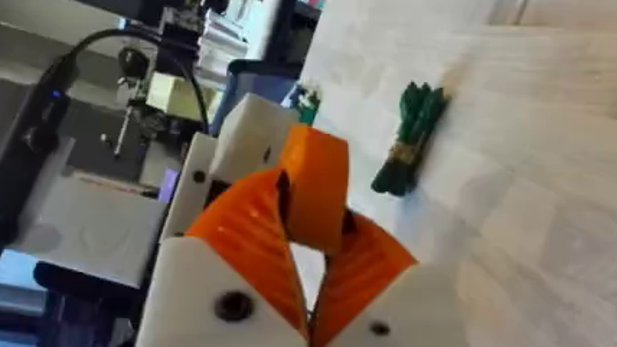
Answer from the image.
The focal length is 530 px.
| depth to the small green vegetable seen at <407, 138> | 17.3in |
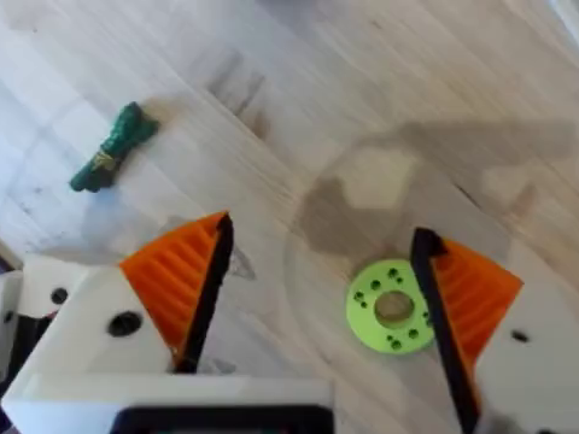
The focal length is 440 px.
| depth to the disc seen at <391, 306> | 16.3in |
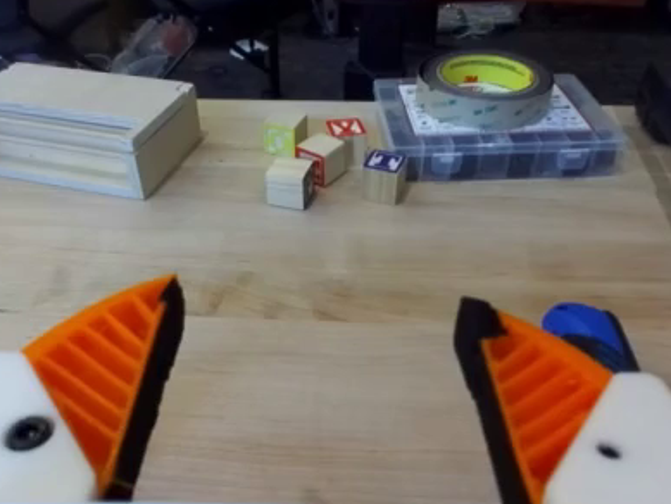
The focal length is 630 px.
| depth to the blue screwdriver seen at <589, 337> | 13.5in |
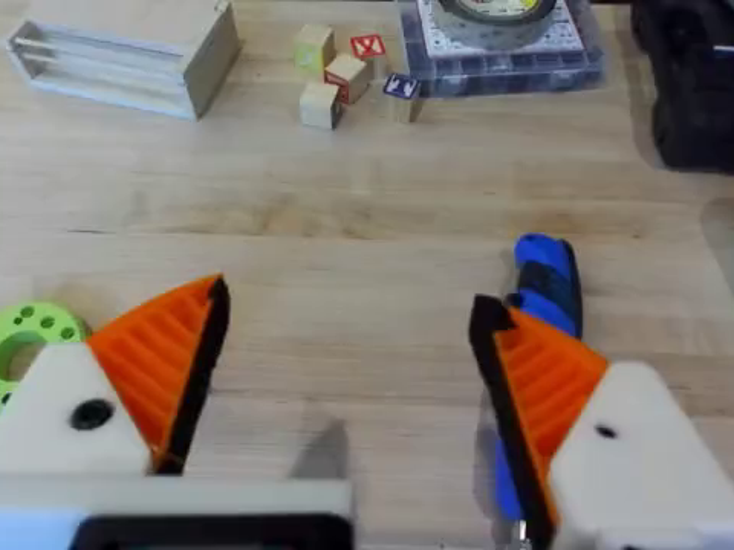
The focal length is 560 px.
| depth to the blue screwdriver seen at <543, 283> | 15.9in |
